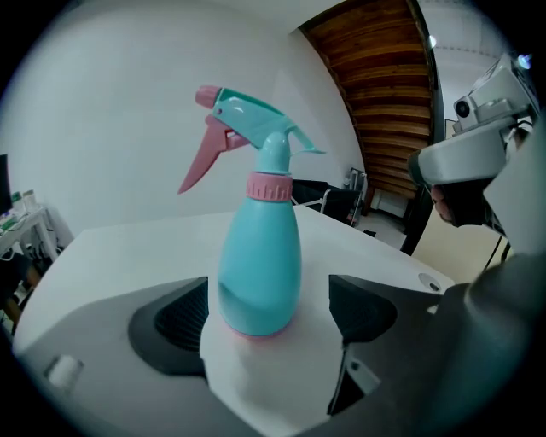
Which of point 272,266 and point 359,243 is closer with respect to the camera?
point 272,266

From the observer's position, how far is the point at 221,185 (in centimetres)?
98.0

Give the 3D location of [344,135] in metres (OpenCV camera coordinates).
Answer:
(1.075, -1.237, 1.628)

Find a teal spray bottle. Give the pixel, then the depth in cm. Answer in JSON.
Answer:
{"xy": [258, 271], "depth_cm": 6.9}

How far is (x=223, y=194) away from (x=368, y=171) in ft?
10.13

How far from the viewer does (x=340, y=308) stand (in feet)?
0.28

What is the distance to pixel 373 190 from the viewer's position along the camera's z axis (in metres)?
2.80

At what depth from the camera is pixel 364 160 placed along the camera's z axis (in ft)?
7.43

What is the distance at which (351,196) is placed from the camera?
3.955 feet

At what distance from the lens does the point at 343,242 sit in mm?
291

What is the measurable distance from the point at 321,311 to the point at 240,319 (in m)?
0.10

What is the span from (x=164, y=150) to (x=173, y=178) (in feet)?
0.69

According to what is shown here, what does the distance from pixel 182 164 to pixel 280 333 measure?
1051mm

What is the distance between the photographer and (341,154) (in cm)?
174.8

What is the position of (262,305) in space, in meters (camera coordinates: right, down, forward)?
(-0.007, 0.057, 0.072)

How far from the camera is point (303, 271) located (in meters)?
0.20

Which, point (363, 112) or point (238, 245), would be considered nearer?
point (238, 245)

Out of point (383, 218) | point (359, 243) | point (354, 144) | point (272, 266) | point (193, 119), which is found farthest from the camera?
point (383, 218)
